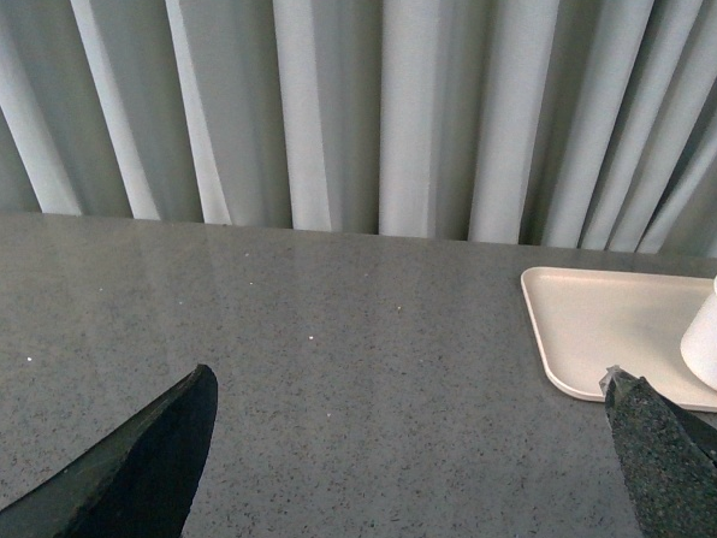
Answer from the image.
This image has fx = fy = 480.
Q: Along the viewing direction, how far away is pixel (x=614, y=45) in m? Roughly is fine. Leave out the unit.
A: 0.54
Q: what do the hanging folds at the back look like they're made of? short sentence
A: They look like fabric.
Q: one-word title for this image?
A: Tabletop
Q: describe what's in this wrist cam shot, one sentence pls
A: A dark speckled tabletop with a pale pink tray and part of a white rounded object at the right, grey curtains behind, and dark gripper fingers at the lower left and right.
